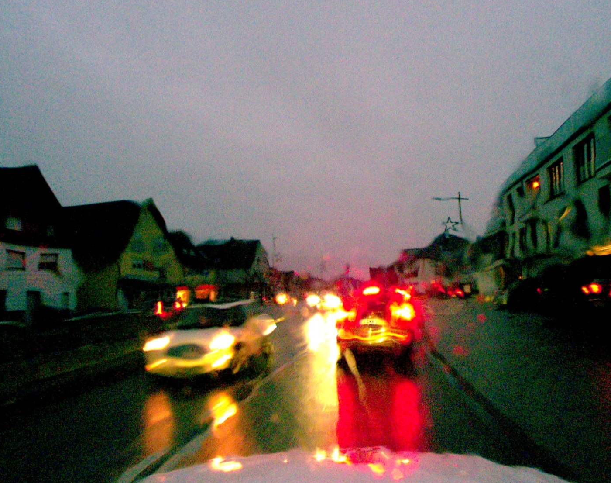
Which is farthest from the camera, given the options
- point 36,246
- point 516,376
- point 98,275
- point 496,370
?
point 98,275

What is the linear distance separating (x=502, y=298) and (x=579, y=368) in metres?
16.3

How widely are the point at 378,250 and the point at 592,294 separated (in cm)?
522

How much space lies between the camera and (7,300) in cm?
3289

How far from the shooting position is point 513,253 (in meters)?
35.2

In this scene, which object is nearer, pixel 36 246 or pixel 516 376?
pixel 516 376

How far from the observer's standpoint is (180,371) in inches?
318

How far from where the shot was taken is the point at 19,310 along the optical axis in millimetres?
33742

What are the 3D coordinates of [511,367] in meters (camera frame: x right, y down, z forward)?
(3.80, 2.27, 7.28)

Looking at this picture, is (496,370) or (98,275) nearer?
(496,370)

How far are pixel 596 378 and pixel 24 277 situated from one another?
3866cm

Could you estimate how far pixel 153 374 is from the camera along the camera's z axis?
864 centimetres

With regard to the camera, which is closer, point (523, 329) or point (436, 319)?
point (523, 329)

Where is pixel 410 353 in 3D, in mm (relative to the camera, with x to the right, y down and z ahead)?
(2346, 2435, 8984)

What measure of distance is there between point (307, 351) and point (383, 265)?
335 centimetres

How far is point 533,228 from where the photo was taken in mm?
30576

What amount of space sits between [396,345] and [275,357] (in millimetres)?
3706

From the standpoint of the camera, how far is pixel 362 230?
9.08 meters

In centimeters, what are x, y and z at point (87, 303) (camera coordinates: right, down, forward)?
(-2133, 624, 4361)

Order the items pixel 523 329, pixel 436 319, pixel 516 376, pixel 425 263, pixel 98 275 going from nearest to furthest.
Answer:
pixel 516 376 < pixel 523 329 < pixel 436 319 < pixel 98 275 < pixel 425 263

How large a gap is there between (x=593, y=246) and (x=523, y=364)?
17.9 m

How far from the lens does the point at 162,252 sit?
5166 centimetres

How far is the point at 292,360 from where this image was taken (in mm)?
9390
